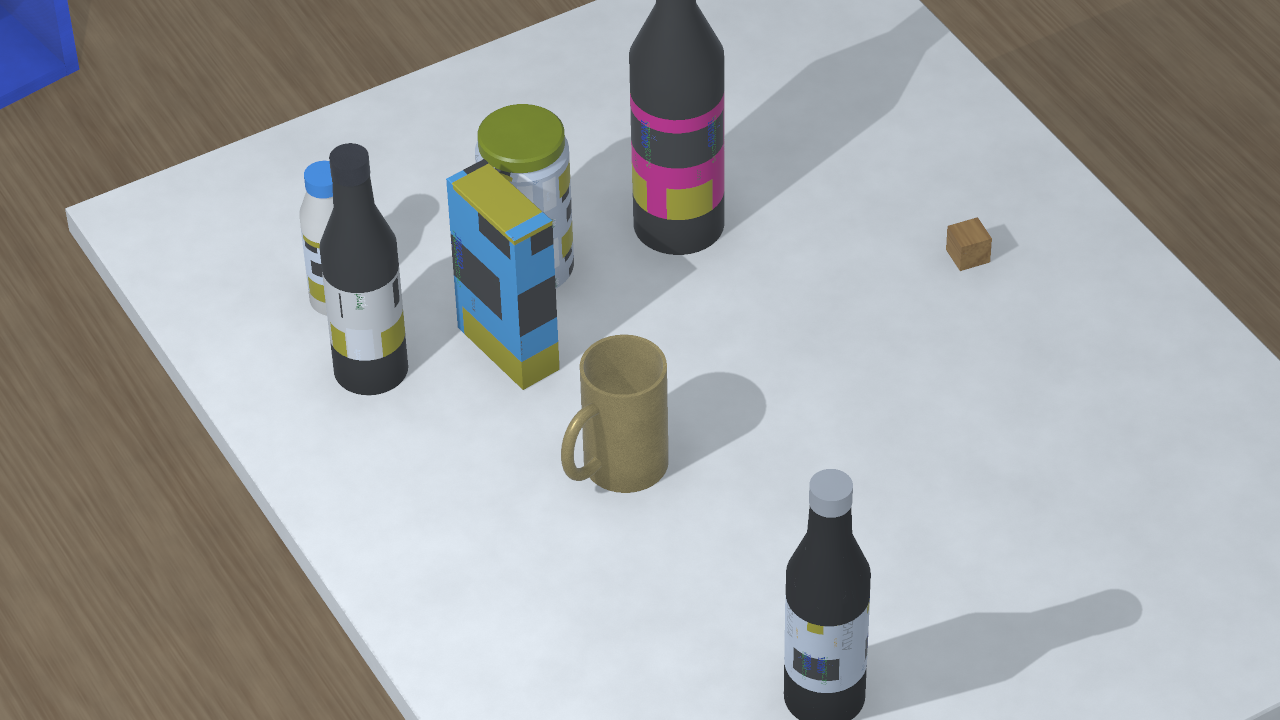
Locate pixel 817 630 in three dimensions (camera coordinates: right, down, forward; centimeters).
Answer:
(12.5, 19.1, 250.2)

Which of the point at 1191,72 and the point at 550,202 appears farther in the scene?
the point at 1191,72

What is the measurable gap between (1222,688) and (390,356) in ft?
2.30

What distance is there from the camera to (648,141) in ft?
9.33

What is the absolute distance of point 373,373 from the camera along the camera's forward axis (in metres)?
2.80

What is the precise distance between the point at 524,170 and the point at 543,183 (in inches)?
0.84

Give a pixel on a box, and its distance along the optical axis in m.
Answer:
[504, 273], 2.743 m

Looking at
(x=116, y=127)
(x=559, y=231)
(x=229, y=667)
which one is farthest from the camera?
(x=116, y=127)

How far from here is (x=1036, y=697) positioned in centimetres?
259.6

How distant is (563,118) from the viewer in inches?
119.82

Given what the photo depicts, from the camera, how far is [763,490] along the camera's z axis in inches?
107.94

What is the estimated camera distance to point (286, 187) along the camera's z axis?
2.99 metres

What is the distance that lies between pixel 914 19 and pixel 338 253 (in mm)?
663

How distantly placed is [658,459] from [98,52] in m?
1.67

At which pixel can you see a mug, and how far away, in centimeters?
(620,416), 268.0 centimeters

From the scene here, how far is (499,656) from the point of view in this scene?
2.63 m

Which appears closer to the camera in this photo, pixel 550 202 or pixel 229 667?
pixel 550 202

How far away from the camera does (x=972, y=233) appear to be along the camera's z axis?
289.7 centimetres

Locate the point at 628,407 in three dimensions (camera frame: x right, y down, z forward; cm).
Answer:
(-0.9, 3.6, 267.3)
